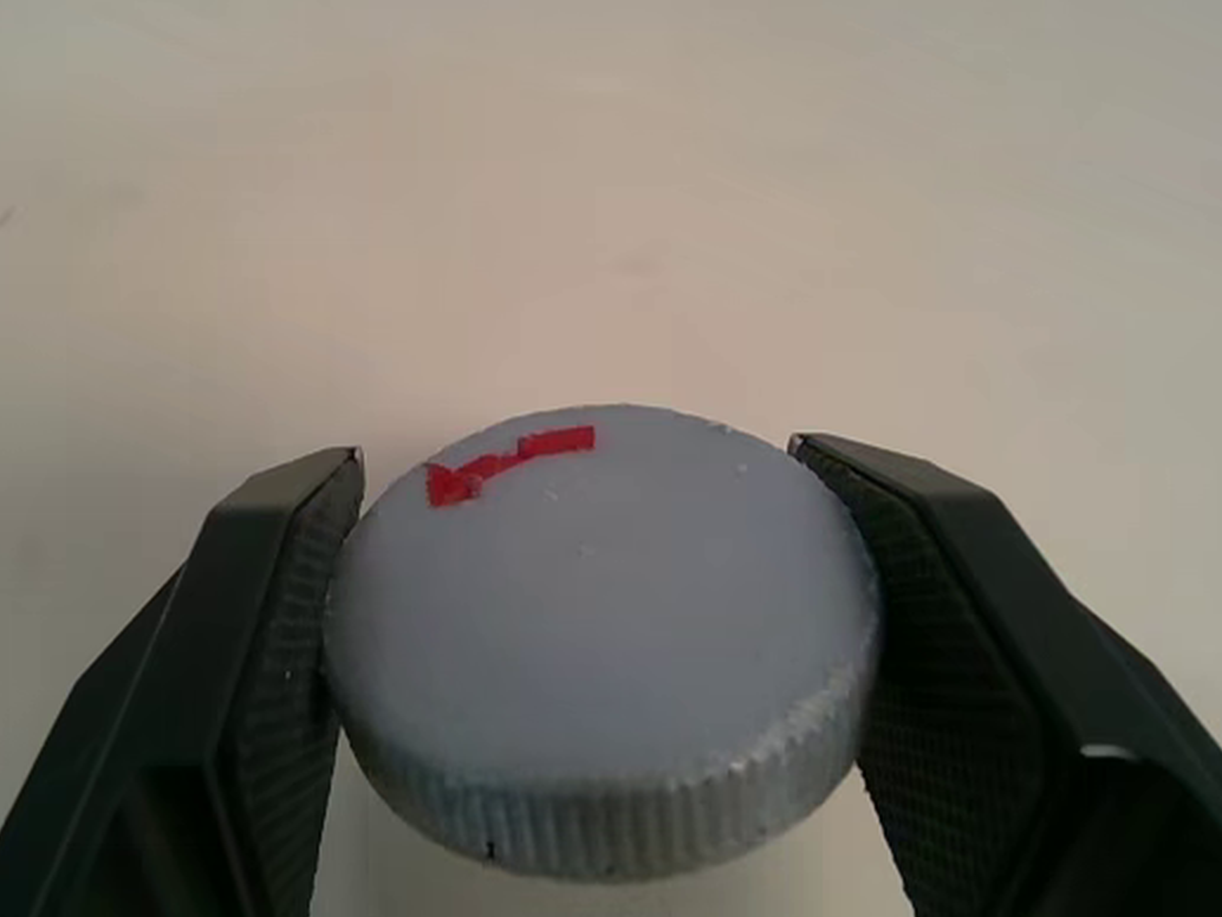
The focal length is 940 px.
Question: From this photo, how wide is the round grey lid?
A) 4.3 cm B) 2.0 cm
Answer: A)

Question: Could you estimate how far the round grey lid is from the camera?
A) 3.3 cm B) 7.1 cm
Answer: B)

